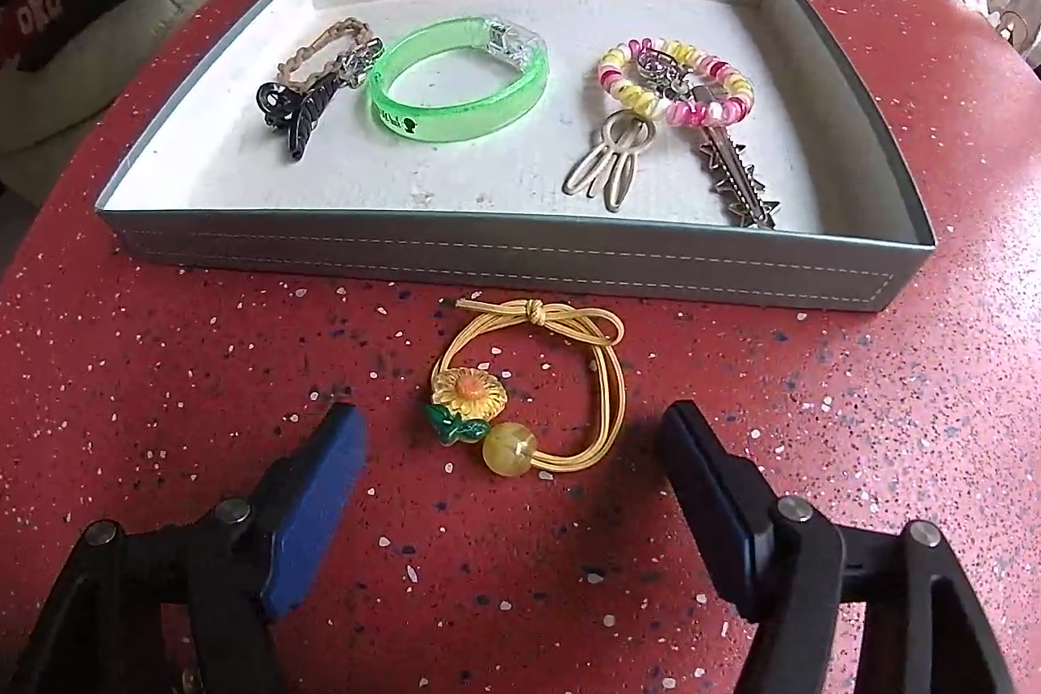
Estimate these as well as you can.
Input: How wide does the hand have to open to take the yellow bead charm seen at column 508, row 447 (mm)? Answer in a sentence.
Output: Measured across, the yellow bead charm seen at column 508, row 447 comes to 12mm.
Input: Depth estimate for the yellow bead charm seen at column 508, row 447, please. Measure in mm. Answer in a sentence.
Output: Looking through the camera, the yellow bead charm seen at column 508, row 447 is about 114mm away.
